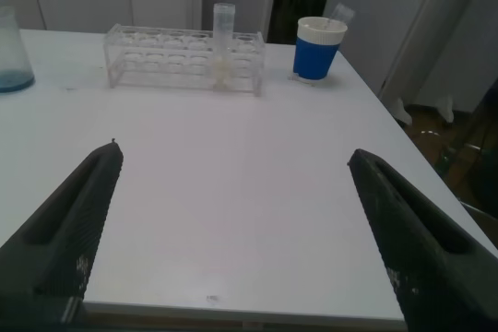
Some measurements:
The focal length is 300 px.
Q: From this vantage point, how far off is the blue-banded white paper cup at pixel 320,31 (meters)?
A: Looks like 0.453 m.
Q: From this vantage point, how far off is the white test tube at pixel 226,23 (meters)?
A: Looks like 0.431 m.
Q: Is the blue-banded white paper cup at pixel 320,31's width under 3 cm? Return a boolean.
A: false
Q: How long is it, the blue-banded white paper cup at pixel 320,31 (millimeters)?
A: Best guess, 102 mm.
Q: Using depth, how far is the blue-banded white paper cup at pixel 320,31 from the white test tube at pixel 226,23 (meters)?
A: Approximately 0.146 m.
